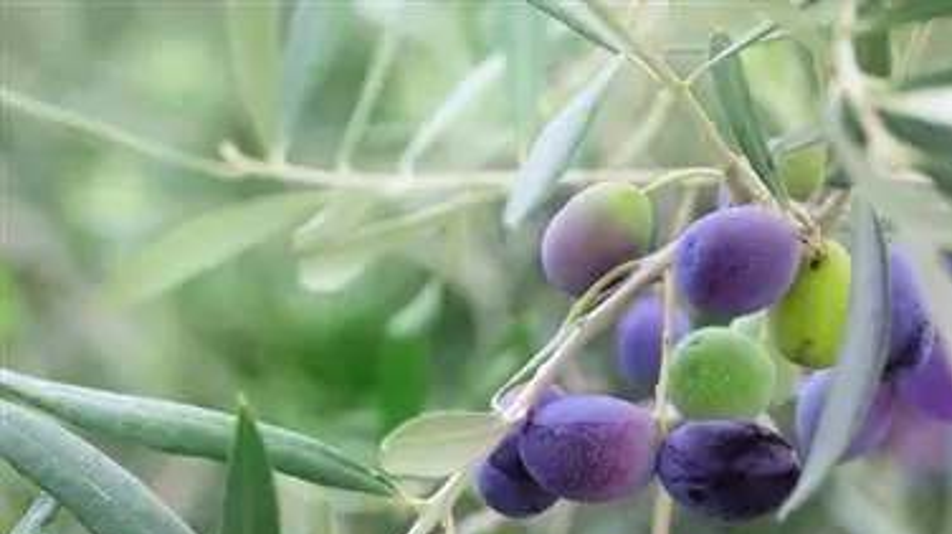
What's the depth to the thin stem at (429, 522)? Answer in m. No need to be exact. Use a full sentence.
The distance from the camera to the thin stem at (429, 522) is 0.47 m.
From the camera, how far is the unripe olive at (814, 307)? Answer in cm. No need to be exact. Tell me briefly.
The unripe olive at (814, 307) sits 46 cm from the camera.
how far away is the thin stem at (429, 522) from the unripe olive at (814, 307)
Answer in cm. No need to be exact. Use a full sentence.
The direct distance between the unripe olive at (814, 307) and the thin stem at (429, 522) works out to 7 cm.
